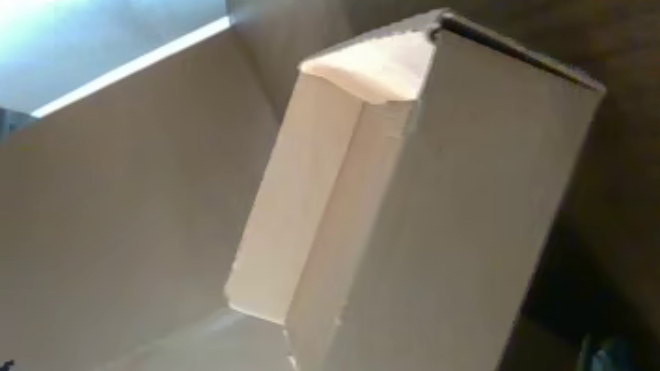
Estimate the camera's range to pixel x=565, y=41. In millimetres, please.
Maybe 143 millimetres.
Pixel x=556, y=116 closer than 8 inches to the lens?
Yes
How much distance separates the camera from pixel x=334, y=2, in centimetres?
I'd estimate 31.6 centimetres.
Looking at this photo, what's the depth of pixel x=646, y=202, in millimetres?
Maybe 146 millimetres.
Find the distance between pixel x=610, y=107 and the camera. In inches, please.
Its depth is about 5.5 inches.
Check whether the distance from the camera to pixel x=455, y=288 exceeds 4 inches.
Yes
